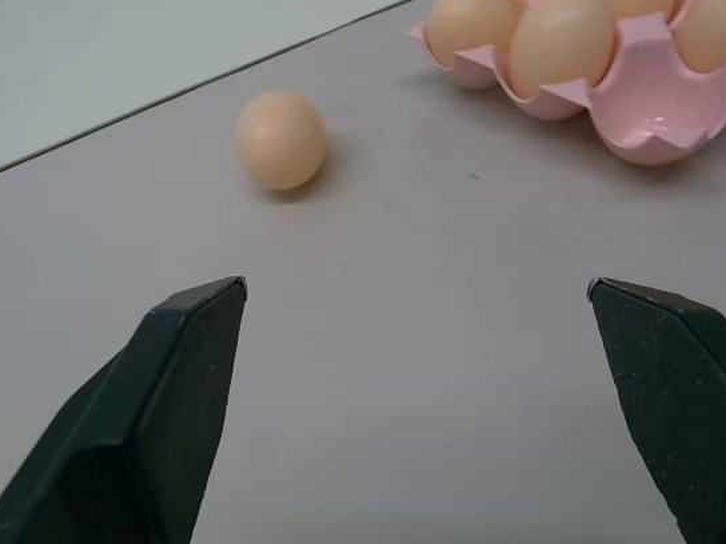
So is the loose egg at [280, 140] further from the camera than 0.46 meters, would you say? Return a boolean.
false
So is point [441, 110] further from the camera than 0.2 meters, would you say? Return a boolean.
true
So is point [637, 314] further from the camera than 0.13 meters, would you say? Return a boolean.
false
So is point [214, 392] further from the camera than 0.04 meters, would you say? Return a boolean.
true
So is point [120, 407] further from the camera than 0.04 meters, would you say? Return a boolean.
true
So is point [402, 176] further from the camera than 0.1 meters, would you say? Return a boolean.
true
